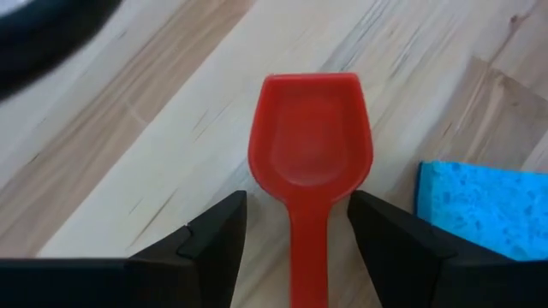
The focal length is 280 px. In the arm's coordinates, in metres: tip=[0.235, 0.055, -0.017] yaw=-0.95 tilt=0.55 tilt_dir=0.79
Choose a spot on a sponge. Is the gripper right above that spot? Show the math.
Sponge: pixel (484, 202)
Going straight down, the gripper lands at: (301, 204)
Gap right in the image ~ 0.058 m
Gap up in the image ~ 0.000 m
Image right, in the arm's axes = (cos(yaw), sin(yaw)) = (cos(-0.95), sin(-0.95)) = (0.582, -0.813)
Image up, in the arm's axes = (-sin(yaw), cos(yaw)) = (0.813, 0.582)
Move = gap right * image right + gap up * image up = 0.058 * (0.582, -0.813) + 0.000 * (0.813, 0.582) = (0.034, -0.047) m
Goal = tip + move = (0.235, 0.055) + (0.034, -0.047) = (0.269, 0.008) m
Distance to move = sqrt(0.034**2 + (-0.047)**2) = 0.058 m
Lined up (within 0.02 m)? 0.058 >= 0.02, so no
